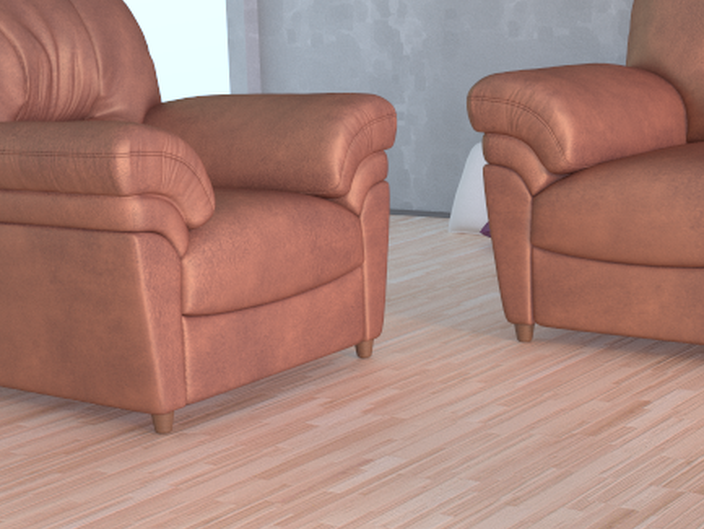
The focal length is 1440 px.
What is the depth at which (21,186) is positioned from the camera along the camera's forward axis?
284 cm

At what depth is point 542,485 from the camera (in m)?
2.50

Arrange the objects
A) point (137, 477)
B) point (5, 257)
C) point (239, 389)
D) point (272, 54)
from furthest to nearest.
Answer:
1. point (272, 54)
2. point (239, 389)
3. point (5, 257)
4. point (137, 477)

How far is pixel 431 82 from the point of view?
18.4 feet

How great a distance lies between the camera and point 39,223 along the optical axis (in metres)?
2.86

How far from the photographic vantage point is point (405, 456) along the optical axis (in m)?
2.68

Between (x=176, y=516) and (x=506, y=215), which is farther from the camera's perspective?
(x=506, y=215)

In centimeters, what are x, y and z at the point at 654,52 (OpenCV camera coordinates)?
(82, -57, 394)

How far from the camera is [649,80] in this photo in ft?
12.6

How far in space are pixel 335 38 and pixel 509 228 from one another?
8.34ft

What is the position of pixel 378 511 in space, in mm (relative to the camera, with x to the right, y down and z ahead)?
(42, 406, 2395)

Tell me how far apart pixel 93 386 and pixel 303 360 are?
0.50 metres

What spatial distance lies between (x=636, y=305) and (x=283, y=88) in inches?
118

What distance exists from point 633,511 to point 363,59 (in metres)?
3.65

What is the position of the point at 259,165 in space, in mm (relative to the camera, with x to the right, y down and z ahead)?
(-216, -231, 3339)

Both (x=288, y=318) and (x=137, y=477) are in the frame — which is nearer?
(x=137, y=477)

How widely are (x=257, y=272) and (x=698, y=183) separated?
38.9 inches

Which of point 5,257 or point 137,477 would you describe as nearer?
point 137,477

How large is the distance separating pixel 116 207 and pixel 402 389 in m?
0.80

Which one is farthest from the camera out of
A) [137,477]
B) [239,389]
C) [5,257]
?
[239,389]

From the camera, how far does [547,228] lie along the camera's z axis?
340 cm

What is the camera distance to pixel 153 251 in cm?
276

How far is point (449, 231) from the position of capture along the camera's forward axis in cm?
528
